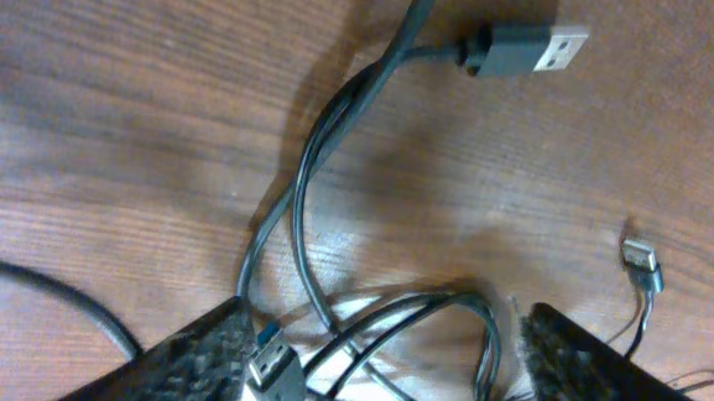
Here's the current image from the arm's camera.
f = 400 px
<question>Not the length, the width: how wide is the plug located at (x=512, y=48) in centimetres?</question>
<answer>1.2</answer>
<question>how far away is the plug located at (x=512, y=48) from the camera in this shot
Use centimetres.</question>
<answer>10.1</answer>
